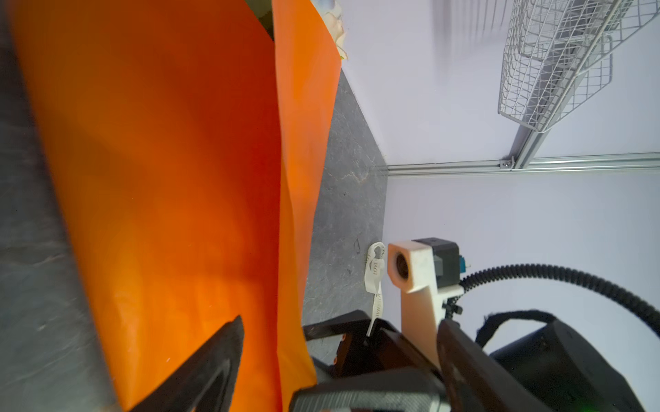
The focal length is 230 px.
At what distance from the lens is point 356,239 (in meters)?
0.542

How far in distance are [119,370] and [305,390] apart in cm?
11.0

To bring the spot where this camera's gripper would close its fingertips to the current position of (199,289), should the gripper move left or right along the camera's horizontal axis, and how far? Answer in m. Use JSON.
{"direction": "left", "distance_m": 0.098}

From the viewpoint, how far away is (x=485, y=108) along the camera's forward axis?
0.546 m

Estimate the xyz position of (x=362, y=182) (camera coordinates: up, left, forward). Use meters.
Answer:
(0.048, -0.071, 0.573)

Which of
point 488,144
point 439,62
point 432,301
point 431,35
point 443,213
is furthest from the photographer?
point 443,213

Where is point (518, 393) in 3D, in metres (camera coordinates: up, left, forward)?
(-0.046, -0.048, 0.060)

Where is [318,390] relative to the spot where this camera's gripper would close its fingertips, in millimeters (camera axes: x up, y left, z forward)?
(-46, 8, 34)

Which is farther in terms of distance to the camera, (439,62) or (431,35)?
(439,62)

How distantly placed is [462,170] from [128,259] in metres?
0.845

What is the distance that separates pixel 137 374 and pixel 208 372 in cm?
11.4

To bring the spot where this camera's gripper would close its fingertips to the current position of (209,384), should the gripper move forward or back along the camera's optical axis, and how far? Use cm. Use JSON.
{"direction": "back", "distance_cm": 2.1}

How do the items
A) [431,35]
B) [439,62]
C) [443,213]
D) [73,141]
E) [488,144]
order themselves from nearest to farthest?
[73,141], [431,35], [439,62], [488,144], [443,213]

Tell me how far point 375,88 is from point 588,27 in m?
0.331

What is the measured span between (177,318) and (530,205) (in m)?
0.866

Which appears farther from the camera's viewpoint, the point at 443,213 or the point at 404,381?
the point at 443,213

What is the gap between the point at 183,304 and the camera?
0.161 meters

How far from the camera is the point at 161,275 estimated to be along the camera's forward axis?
15.0 cm

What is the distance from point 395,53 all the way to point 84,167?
480 millimetres

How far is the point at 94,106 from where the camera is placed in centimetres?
13.0

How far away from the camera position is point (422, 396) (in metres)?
0.126

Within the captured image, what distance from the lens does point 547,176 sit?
0.682 meters

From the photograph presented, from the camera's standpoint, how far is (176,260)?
0.519 ft

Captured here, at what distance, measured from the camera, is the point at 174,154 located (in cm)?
16.2

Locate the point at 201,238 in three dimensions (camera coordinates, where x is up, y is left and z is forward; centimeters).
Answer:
(-2.5, 9.9, 17.3)

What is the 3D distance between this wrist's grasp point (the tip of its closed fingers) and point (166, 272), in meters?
0.124

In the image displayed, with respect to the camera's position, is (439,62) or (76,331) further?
(439,62)
